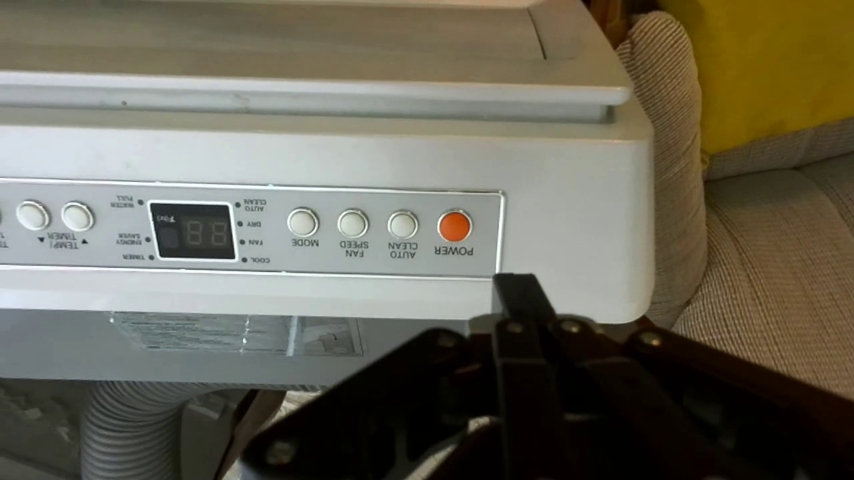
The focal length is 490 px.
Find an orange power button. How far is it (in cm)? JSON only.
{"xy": [454, 227], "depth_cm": 25.3}
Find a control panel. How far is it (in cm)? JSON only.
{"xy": [275, 223], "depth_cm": 25.2}
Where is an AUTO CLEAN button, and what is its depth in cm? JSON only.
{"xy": [403, 225], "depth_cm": 25.2}
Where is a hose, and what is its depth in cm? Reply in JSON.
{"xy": [134, 433], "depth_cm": 68.0}
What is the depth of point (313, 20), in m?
0.302
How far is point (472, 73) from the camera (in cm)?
24.4
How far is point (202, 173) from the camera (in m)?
0.243
